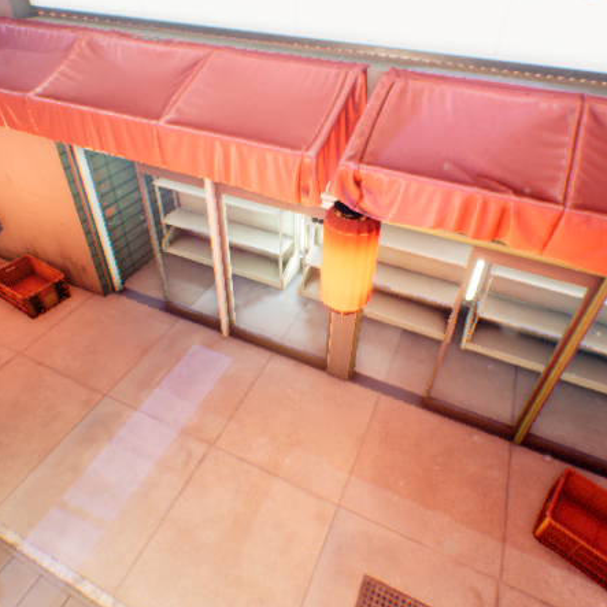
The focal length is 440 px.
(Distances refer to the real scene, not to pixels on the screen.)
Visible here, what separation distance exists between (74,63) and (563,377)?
6.50 meters

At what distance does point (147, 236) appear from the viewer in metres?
7.10

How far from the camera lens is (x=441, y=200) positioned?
250 centimetres

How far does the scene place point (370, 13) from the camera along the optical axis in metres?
3.05

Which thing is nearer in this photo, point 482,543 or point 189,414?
point 482,543

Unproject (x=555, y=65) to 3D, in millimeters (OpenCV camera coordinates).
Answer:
(1706, -1621, 2814)

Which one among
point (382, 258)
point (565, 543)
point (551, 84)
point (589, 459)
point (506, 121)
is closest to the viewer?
point (506, 121)

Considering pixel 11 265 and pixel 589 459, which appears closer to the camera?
pixel 589 459

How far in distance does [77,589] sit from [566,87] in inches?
218

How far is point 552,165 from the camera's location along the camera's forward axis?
2.46m

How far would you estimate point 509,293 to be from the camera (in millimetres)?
5946

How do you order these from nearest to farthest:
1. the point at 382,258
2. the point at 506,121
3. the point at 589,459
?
1. the point at 506,121
2. the point at 589,459
3. the point at 382,258

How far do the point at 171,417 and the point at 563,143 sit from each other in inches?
185

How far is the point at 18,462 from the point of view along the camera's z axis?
4824mm

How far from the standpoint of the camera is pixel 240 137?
2880 mm

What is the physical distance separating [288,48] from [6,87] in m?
2.48

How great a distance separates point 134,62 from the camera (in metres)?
3.52

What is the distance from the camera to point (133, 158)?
332 cm

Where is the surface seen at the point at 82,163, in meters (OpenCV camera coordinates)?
(-2.79, -1.79, 5.37)

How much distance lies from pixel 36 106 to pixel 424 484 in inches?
199

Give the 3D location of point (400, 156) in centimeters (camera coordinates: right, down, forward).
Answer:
(62, -95, 272)

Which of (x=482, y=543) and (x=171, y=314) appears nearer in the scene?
(x=482, y=543)

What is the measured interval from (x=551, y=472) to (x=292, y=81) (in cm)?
475
